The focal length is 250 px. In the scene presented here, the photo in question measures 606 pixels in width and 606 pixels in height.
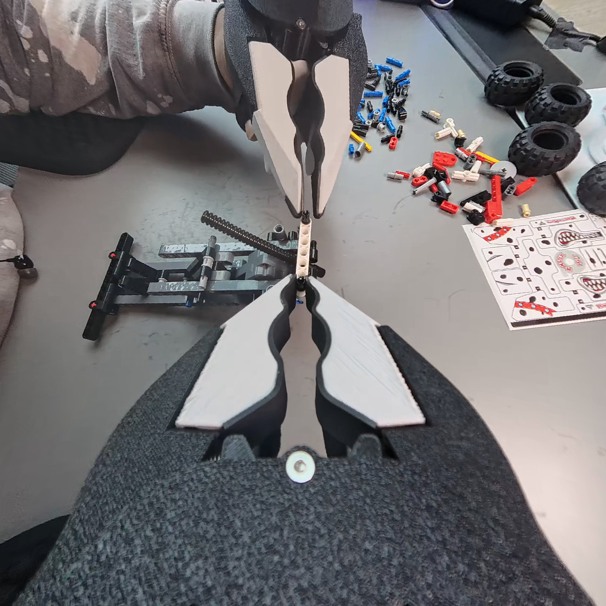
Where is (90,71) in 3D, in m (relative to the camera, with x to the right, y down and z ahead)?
(-0.213, -0.232, 0.255)

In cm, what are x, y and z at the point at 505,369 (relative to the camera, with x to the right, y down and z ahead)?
(15.7, 5.1, 19.7)

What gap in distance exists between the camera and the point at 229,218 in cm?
26.1

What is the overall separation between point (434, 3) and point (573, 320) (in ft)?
1.70

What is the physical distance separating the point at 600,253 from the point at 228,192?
1.175 feet

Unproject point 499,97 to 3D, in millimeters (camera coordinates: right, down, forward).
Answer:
(228, -240, 296)

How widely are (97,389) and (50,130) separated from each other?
12.01 inches

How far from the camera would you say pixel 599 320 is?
0.21 m

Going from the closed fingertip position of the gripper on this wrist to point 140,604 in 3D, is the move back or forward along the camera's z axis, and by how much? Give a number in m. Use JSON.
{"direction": "back", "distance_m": 0.116}

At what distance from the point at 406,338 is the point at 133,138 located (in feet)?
1.25

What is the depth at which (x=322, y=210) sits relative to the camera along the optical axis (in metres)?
0.17

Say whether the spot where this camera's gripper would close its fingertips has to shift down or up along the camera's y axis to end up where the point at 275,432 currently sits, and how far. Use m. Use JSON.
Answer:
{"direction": "down", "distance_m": 0.109}

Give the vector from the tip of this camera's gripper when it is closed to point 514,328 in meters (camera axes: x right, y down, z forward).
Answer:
(0.173, 0.036, 0.056)

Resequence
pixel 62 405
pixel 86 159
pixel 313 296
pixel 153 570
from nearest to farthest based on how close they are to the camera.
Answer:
pixel 153 570 < pixel 313 296 < pixel 62 405 < pixel 86 159

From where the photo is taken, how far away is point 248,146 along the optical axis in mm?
300

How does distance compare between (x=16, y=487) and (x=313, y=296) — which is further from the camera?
(x=16, y=487)

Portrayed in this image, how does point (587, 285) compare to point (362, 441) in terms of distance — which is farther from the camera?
point (587, 285)

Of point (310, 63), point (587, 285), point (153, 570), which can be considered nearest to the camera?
point (153, 570)

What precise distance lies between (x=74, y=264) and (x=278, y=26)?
262 millimetres

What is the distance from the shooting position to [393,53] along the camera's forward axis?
0.36 meters

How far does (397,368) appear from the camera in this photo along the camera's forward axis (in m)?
0.08

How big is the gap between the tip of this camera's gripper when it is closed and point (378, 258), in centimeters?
11.5

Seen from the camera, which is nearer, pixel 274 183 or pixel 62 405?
pixel 62 405

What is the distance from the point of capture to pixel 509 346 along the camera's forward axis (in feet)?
0.67

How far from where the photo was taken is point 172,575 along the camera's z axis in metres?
0.04

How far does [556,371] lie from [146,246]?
37.0cm

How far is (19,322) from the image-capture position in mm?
226
